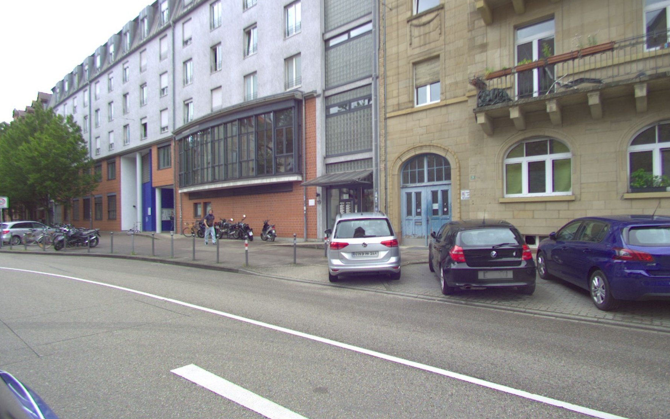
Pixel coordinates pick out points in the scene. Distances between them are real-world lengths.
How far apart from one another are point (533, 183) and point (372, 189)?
806 cm

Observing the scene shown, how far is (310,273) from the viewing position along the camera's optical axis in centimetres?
1046

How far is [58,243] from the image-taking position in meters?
19.2

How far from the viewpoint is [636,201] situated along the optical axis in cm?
1040

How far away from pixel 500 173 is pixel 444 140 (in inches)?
102

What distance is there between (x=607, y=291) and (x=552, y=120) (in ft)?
23.5

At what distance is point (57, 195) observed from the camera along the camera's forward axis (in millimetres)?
32126

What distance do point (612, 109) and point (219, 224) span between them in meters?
19.7

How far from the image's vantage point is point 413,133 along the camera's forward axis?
15.2 meters

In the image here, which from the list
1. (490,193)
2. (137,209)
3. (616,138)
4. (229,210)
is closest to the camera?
(616,138)

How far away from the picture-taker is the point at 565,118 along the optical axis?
37.6 feet

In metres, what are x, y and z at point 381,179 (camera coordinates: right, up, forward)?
(1.99, 1.25, 16.21)

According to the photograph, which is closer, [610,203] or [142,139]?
[610,203]

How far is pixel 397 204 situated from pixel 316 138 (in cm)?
557

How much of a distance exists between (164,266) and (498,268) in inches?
441

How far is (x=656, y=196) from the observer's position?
10.1m

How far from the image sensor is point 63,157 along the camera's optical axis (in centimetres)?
3197

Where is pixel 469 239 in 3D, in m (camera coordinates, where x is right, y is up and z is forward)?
(2.60, -0.56, 7.35)

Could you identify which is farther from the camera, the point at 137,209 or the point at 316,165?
the point at 137,209

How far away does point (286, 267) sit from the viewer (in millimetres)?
11530

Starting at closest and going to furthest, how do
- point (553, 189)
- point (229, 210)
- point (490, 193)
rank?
1. point (553, 189)
2. point (490, 193)
3. point (229, 210)

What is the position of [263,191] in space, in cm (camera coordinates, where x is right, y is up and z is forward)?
(-406, 98, 2144)

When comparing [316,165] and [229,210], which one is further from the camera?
[229,210]
